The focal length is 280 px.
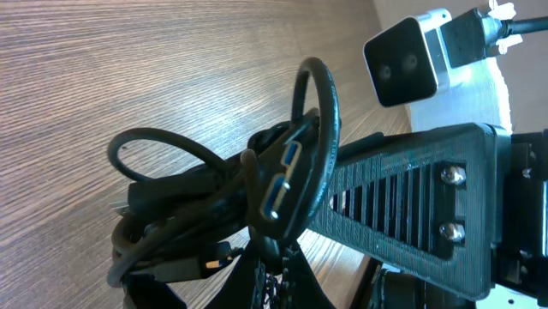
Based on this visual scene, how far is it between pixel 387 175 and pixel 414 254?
3.1 cm

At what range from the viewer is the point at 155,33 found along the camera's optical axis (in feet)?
0.86

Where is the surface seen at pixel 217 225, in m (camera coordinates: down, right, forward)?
(0.028, -0.023, 0.111)

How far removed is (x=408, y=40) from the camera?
13.8 centimetres

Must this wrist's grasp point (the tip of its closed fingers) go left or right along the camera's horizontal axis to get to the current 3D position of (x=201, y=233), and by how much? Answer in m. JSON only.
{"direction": "left", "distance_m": 0.029}

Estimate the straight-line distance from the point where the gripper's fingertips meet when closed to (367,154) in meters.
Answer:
0.05

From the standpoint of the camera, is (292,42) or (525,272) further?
(292,42)

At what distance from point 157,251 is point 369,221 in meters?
0.09

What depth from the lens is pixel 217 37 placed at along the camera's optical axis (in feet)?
1.04

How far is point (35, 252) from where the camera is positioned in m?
0.18

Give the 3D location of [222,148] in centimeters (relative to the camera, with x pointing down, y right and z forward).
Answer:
(-0.8, -5.6, 30.1)

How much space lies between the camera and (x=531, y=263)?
0.329ft

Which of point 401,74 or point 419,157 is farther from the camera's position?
point 401,74

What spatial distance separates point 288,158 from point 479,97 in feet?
0.34

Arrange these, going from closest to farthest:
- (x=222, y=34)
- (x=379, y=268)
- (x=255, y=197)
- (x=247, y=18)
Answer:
(x=255, y=197), (x=222, y=34), (x=247, y=18), (x=379, y=268)

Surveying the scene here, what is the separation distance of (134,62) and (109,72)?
2.5 centimetres

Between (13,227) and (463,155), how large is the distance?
0.25 metres

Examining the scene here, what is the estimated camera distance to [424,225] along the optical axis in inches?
4.14

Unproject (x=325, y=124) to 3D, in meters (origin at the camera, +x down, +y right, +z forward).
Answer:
(-0.010, 0.016, 0.088)

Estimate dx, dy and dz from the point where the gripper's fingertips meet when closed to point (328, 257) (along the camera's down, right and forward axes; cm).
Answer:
(12.0, 8.2, 32.4)

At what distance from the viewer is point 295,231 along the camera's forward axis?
0.293 ft

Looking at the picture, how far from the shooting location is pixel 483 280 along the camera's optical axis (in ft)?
0.33

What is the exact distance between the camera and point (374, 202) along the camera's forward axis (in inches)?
4.09

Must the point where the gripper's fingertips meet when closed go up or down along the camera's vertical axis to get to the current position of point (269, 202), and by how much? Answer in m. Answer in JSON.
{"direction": "up", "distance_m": 0.018}

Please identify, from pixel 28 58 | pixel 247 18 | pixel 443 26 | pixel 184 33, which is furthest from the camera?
pixel 247 18

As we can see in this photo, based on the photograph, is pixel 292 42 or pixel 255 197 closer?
pixel 255 197

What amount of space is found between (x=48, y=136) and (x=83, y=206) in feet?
0.18
